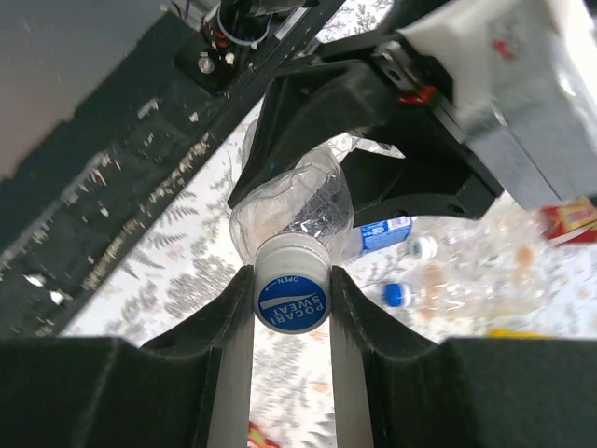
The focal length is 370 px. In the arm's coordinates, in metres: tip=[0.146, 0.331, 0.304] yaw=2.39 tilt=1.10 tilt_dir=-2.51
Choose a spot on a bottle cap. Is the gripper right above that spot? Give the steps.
Bottle cap: pixel (293, 263)
Spot straight below the gripper: (212, 291)
Gap right in the picture ≈ -0.007 m (as if seen from straight overhead; perspective puts the point's pixel right of the landing spot)
Gap up in the picture ≈ 0.003 m
Picture right, in the arm's axes = (cos(yaw), sin(yaw)) = (cos(2.39), sin(2.39)) = (-0.731, 0.683)
Picture up, in the arm's axes = (-sin(yaw), cos(yaw)) = (-0.683, -0.731)
Move = gap right × picture right + gap up × picture up = -0.007 × (-0.731, 0.683) + 0.003 × (-0.683, -0.731) = (0.003, -0.007) m
New position = tip + move = (0.146, 0.331) + (0.003, -0.007) = (0.149, 0.324) m
Distance to move = √(0.003² + (-0.007)²) = 0.008 m
Lined up (within 0.02 m)? 0.008 < 0.02, so yes
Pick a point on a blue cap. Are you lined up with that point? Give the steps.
Blue cap: pixel (393, 291)
Spot straight below the gripper: (212, 291)
Gap right in the picture ≈ 0.219 m
Gap up in the picture ≈ 0.002 m
Picture right, in the arm's axes = (cos(yaw), sin(yaw)) = (cos(2.39), sin(2.39)) = (-0.731, 0.683)
Picture up, in the arm's axes = (-sin(yaw), cos(yaw)) = (-0.683, -0.731)
Move = gap right × picture right + gap up × picture up = 0.219 × (-0.731, 0.683) + 0.002 × (-0.683, -0.731) = (-0.161, 0.148) m
New position = tip + move = (0.146, 0.331) + (-0.161, 0.148) = (-0.015, 0.479) m
Distance to move = √((-0.161)² + 0.148²) = 0.219 m
Lined up (within 0.02 m)? 0.219 ≥ 0.02, so no
